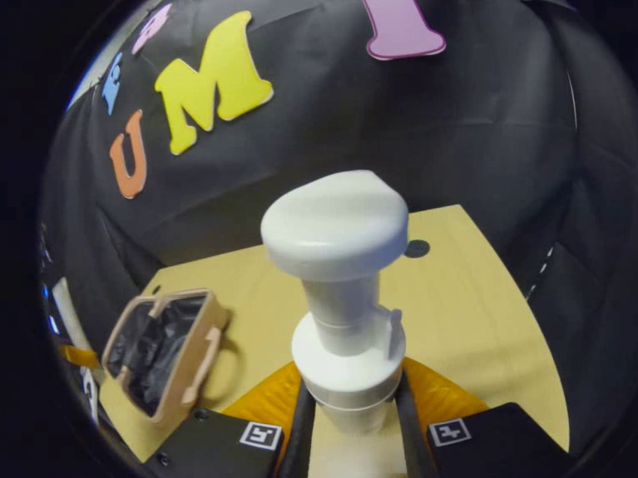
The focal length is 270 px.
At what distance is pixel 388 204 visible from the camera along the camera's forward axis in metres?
0.067

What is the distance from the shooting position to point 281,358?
1.299 ft

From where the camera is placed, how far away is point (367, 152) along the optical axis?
2.063 feet

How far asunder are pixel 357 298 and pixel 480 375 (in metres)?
0.327

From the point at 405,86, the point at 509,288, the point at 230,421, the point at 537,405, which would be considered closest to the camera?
the point at 230,421

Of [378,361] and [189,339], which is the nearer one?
[378,361]

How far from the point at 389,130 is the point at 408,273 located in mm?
382

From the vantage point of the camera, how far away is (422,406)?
81mm

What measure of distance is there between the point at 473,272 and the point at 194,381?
1.733 feet

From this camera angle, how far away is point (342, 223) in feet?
0.205

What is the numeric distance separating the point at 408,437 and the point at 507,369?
0.303 m

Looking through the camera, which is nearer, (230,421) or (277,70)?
(230,421)

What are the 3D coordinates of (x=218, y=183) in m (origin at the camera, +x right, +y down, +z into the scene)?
(-0.284, -0.182, 0.721)

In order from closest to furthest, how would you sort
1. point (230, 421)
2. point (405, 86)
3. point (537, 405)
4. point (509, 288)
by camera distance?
point (230, 421) → point (537, 405) → point (509, 288) → point (405, 86)

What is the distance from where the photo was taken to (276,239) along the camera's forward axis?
6.3 centimetres

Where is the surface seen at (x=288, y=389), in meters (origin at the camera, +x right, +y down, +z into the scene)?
(-0.015, 0.073, 0.101)

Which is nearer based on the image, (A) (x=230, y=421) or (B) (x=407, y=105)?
(A) (x=230, y=421)

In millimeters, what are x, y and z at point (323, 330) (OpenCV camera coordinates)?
(1, 32, 82)

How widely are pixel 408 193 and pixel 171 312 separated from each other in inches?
25.95

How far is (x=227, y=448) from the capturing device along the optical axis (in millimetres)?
55

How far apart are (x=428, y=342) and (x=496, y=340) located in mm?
101

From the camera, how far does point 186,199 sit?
0.762m

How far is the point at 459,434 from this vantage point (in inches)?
2.16
